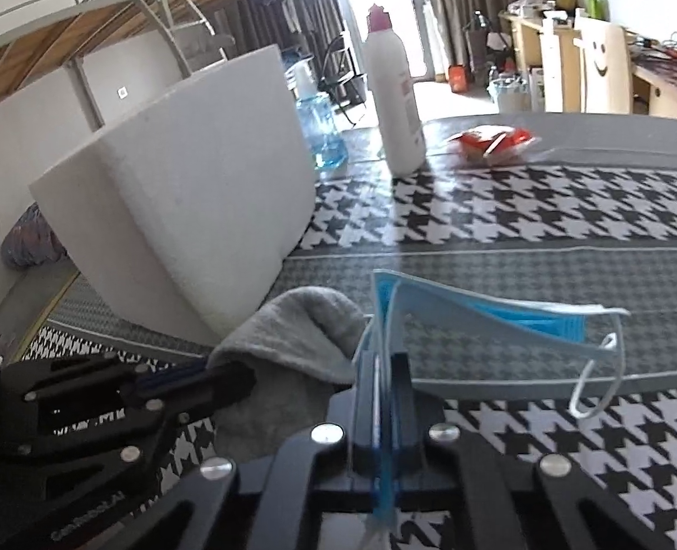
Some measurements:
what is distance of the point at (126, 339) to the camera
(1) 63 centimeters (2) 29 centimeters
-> (2) 29 centimeters
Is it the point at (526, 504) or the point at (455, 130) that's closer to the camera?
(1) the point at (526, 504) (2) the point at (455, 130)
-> (1) the point at (526, 504)
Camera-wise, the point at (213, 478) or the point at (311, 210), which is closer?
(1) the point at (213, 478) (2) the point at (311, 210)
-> (1) the point at (213, 478)
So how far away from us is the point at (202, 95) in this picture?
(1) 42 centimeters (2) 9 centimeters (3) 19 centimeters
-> (3) 19 centimeters
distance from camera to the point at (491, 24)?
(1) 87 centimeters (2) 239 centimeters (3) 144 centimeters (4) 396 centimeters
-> (2) 239 centimeters
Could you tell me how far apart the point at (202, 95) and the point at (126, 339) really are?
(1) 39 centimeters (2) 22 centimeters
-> (2) 22 centimeters
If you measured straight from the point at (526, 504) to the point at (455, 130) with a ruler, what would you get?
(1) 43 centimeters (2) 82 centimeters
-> (1) 43 centimeters
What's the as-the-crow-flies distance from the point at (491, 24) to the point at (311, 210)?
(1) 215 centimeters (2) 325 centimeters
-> (2) 325 centimeters
